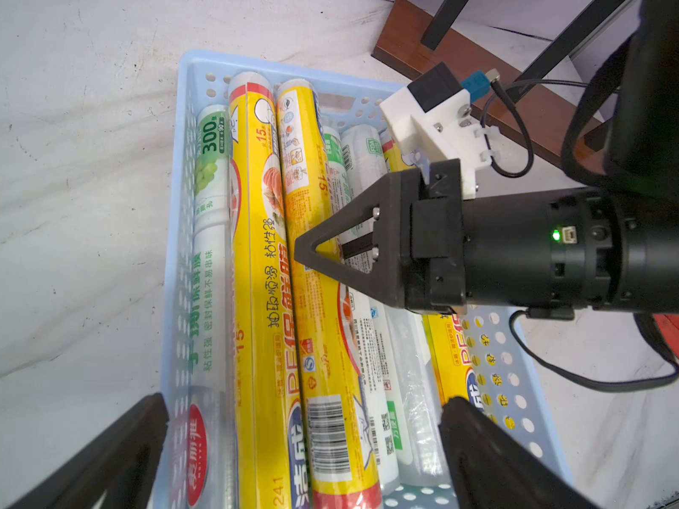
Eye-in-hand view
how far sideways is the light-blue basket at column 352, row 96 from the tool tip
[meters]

0.044 meters right.

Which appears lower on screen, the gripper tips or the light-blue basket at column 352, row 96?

The gripper tips.

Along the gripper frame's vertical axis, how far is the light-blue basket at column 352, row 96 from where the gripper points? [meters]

0.088 meters up.

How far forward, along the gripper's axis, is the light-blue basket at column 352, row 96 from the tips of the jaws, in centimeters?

25.8 centimeters.

